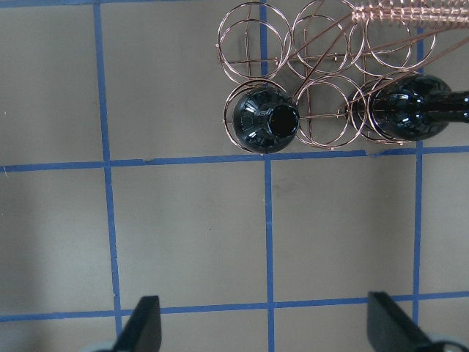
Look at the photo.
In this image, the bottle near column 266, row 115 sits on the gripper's right.
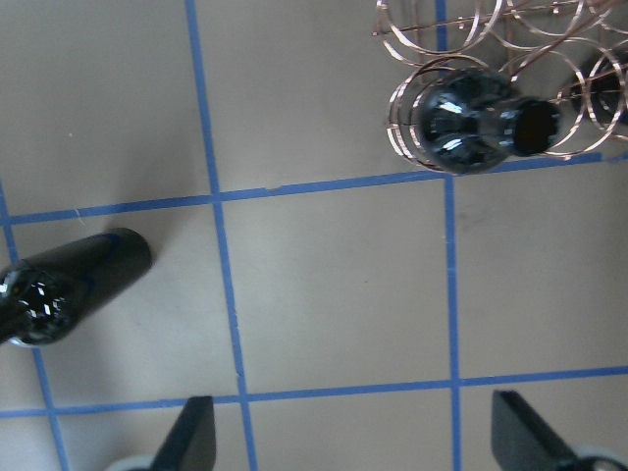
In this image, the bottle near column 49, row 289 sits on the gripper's left.
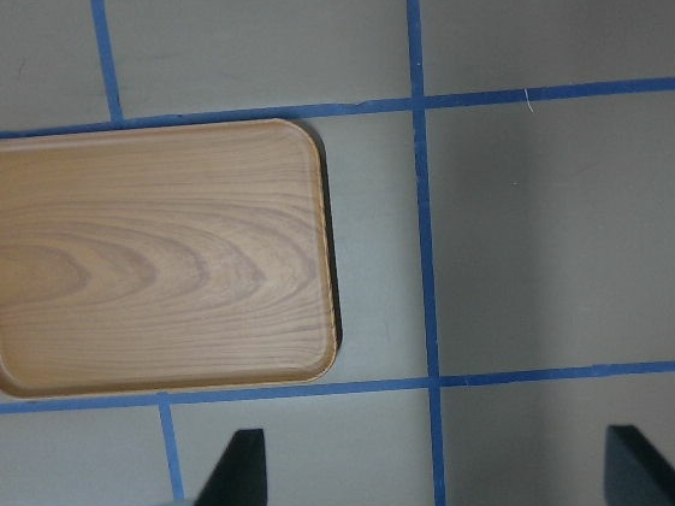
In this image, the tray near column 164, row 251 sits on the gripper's left.
